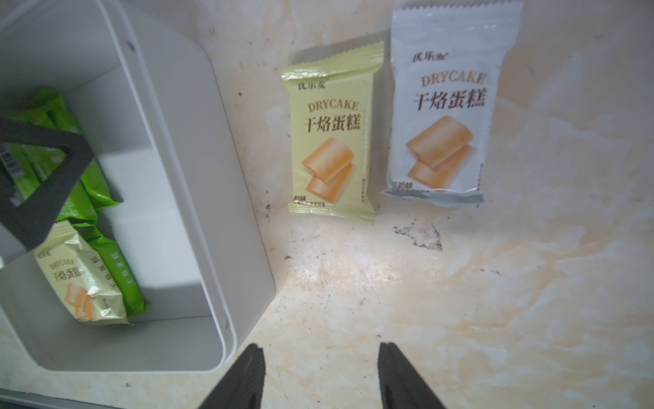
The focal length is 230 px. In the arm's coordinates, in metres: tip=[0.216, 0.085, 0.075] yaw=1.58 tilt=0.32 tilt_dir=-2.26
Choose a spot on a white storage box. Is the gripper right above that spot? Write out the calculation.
White storage box: at (133, 75)
Spot straight below the gripper: (347, 267)
Error right in the image ≈ -0.077 m
Error up in the image ≈ 0.099 m
Image right, in the arm's axes = (cos(yaw), sin(yaw)) = (cos(1.58), sin(1.58)) = (-0.009, 1.000)
Image up, in the arm's axes = (-sin(yaw), cos(yaw)) = (-1.000, -0.009)
Move = error right × image right + error up × image up = -0.077 × (-0.009, 1.000) + 0.099 × (-1.000, -0.009) = (-0.098, -0.078) m
New position = tip + move = (0.216, 0.085) + (-0.098, -0.078) = (0.118, 0.007) m
Length of the move = √((-0.098)² + (-0.078)²) = 0.125 m
Lined up (within 0.02 m)? 0.125 ≥ 0.02, so no
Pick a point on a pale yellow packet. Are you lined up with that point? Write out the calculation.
Pale yellow packet: at (78, 276)
Spot straight below the gripper: (347, 267)
Error right in the image ≈ -0.194 m
Error up in the image ≈ -0.013 m
Image right, in the arm's axes = (cos(yaw), sin(yaw)) = (cos(1.58), sin(1.58)) = (-0.009, 1.000)
Image up, in the arm's axes = (-sin(yaw), cos(yaw)) = (-1.000, -0.009)
Move = error right × image right + error up × image up = -0.194 × (-0.009, 1.000) + (-0.013) × (-1.000, -0.009) = (0.015, -0.194) m
New position = tip + move = (0.216, 0.085) + (0.015, -0.194) = (0.231, -0.109) m
Length of the move = √(0.015² + (-0.194)²) = 0.195 m
Lined up (within 0.02 m)? 0.195 ≥ 0.02, so no
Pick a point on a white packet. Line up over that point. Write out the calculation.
White packet: at (450, 44)
Spot straight below the gripper: (347, 267)
Error right in the image ≈ 0.045 m
Error up in the image ≈ 0.117 m
Image right, in the arm's axes = (cos(yaw), sin(yaw)) = (cos(1.58), sin(1.58)) = (-0.009, 1.000)
Image up, in the arm's axes = (-sin(yaw), cos(yaw)) = (-1.000, -0.009)
Move = error right × image right + error up × image up = 0.045 × (-0.009, 1.000) + 0.117 × (-1.000, -0.009) = (-0.117, 0.044) m
New position = tip + move = (0.216, 0.085) + (-0.117, 0.044) = (0.099, 0.129) m
Length of the move = √((-0.117)² + 0.044²) = 0.125 m
Lined up already (within 0.02 m)? 0.125 ≥ 0.02, so no
